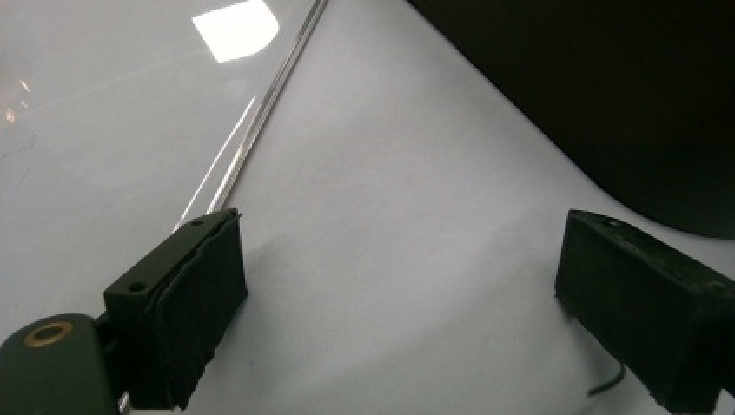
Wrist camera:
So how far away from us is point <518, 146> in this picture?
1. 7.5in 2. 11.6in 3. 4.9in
3.
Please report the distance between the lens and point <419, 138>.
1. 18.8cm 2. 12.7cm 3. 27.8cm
2.
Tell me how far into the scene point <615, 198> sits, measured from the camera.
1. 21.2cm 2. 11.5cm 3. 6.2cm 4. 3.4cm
2.
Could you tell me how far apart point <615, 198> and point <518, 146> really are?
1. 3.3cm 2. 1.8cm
1.
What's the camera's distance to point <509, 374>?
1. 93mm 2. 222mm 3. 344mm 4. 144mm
1.
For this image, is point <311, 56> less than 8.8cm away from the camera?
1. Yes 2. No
2.
